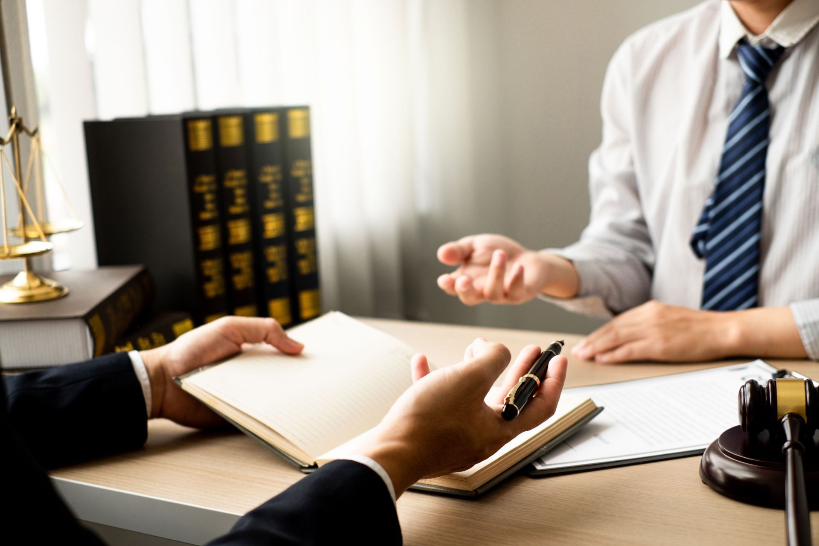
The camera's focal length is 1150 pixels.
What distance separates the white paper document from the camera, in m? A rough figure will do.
1.0 m
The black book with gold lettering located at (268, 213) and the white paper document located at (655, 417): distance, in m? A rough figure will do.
0.6 m
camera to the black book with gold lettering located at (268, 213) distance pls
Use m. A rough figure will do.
1.3 m
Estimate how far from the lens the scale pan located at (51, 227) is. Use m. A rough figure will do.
1.2 m
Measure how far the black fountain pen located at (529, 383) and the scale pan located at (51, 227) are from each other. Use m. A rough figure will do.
0.5 m
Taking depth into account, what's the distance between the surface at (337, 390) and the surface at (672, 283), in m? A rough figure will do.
0.6 m
